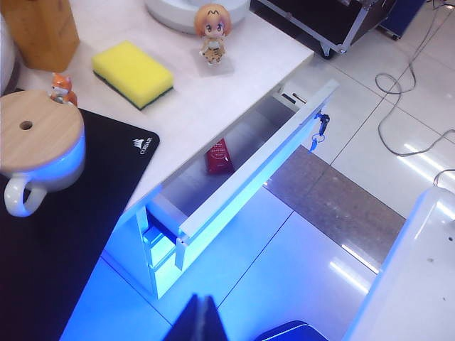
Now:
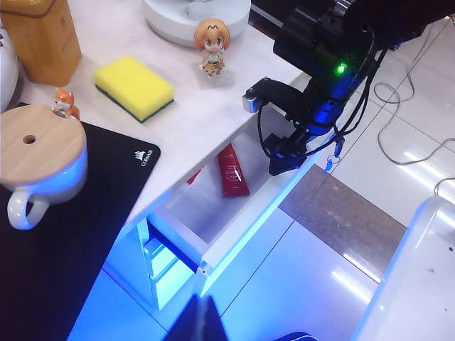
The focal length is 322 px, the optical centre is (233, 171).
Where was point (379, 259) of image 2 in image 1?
[378, 250]
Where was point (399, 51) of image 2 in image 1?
[401, 41]
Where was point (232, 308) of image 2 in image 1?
[231, 297]
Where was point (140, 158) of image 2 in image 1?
[139, 145]
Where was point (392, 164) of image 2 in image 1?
[392, 155]
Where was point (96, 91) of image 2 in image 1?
[94, 78]
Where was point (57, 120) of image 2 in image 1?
[54, 106]
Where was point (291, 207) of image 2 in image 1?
[290, 197]
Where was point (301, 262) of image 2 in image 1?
[300, 252]
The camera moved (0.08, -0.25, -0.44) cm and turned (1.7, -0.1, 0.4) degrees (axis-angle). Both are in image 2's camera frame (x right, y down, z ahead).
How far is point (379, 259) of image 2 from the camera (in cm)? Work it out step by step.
Match in image 1: (378, 250)
Lens distortion: small
Corrected for the turn = (378, 250) rotated by (-1.7, 0.1, -0.4) degrees = (380, 259)
Shift in x = 380 - 379 = 1 px, too small to triangulate
Depth by eye ≈ 125.8 cm
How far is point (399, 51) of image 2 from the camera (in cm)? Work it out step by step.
Match in image 1: (401, 41)
Lens distortion: small
Corrected for the turn = (401, 41) rotated by (-1.7, 0.1, -0.4) degrees = (399, 51)
Shift in x = 399 - 399 = 0 px, too small to triangulate
Depth by eye ≈ 208.2 cm
